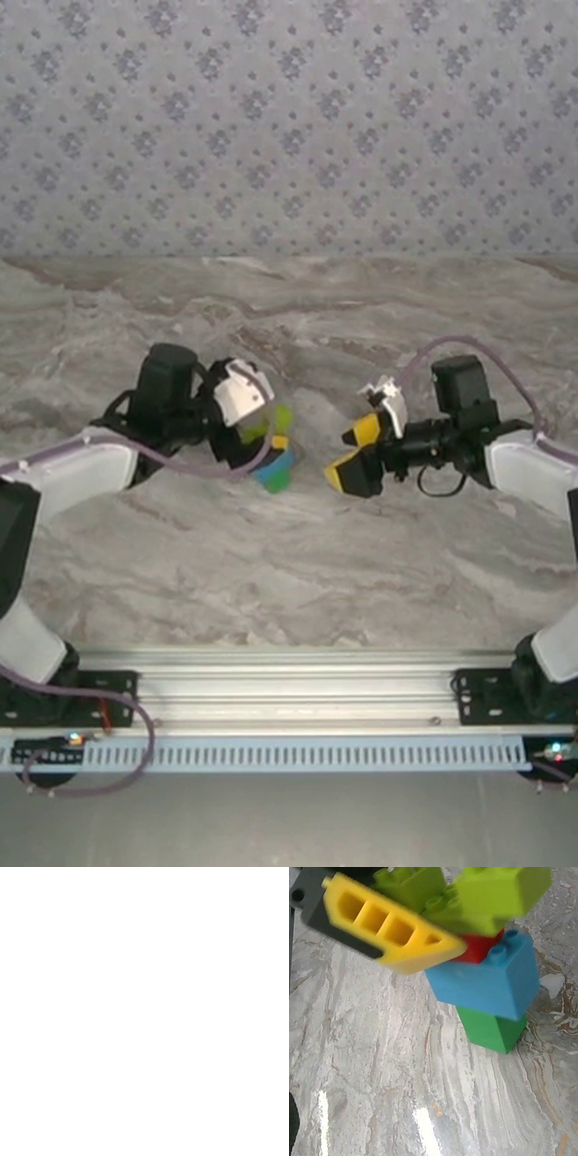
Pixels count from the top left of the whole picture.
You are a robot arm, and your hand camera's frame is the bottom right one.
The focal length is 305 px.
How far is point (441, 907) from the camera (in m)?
0.152
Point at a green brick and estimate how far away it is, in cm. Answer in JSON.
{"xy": [494, 1025], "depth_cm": 18.7}
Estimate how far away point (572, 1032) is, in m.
0.202
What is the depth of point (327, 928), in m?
0.126
